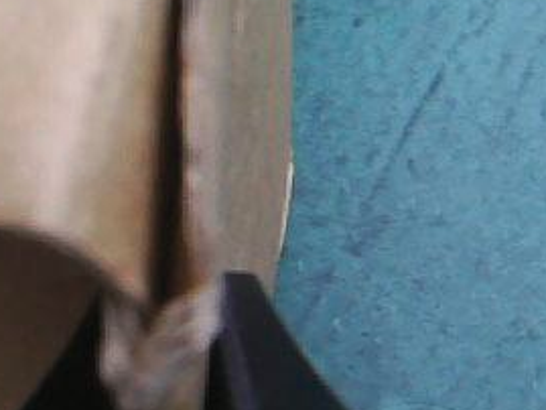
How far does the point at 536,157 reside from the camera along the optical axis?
10.27 inches

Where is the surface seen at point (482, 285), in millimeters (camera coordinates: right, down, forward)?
(50, 19, 253)

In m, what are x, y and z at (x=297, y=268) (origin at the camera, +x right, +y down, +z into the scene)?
(0.006, 0.016, 0.257)

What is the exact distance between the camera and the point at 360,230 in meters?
0.258

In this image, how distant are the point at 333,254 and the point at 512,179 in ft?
0.158

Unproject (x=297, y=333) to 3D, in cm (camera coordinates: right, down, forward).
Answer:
(0.6, 3.1, 25.2)

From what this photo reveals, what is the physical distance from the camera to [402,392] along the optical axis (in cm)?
24.7

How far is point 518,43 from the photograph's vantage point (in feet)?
0.883

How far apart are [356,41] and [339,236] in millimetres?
54

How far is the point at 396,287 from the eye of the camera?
0.834ft

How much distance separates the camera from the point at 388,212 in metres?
0.259

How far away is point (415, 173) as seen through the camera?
0.858 ft

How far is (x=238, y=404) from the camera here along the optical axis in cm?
9.1

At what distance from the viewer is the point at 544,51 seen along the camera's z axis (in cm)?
26.8
